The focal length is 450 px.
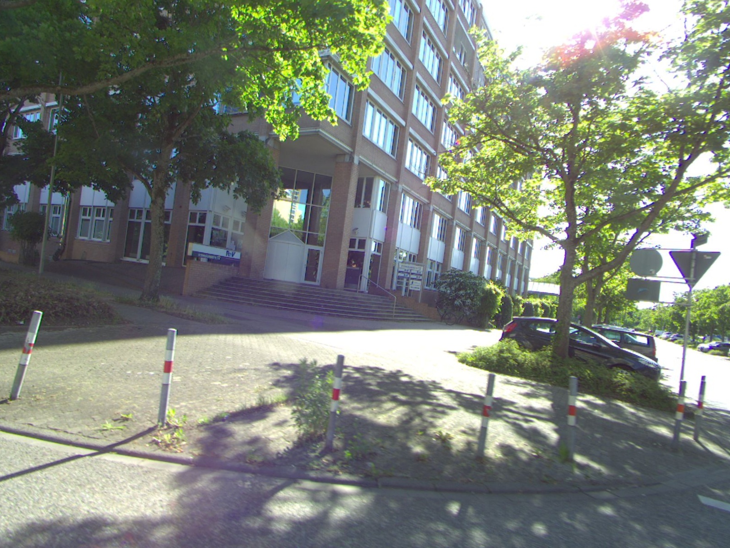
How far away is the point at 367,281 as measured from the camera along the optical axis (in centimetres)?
2595

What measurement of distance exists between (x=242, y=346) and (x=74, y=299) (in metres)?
3.36

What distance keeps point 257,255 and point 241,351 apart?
46.5ft

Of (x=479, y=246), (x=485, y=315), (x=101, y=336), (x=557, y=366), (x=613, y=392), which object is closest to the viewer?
(x=101, y=336)

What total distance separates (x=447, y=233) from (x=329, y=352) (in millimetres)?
29371

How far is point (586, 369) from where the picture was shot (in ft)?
34.4

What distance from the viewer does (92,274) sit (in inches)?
804

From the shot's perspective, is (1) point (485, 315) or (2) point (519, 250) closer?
(1) point (485, 315)

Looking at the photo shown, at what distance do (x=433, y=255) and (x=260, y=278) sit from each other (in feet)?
55.1

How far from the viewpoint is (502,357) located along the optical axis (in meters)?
10.8

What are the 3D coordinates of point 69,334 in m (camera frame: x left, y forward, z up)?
(4.91, 7.18, -0.95)

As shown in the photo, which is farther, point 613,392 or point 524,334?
point 524,334

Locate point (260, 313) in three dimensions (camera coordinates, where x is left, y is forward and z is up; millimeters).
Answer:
(3544, 15054, -1307)

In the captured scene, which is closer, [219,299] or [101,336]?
[101,336]

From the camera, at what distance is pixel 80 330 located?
757 cm

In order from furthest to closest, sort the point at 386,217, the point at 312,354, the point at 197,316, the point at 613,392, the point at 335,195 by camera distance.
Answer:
the point at 386,217
the point at 335,195
the point at 197,316
the point at 613,392
the point at 312,354

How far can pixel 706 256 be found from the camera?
9.23 metres

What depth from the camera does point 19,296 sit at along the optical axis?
754 cm

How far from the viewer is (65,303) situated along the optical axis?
793cm

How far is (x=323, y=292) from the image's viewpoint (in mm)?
20133

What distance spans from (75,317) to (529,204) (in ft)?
39.1

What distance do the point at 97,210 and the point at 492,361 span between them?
28227 mm

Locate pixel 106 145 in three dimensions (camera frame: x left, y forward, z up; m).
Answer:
(7.20, 12.23, 3.42)
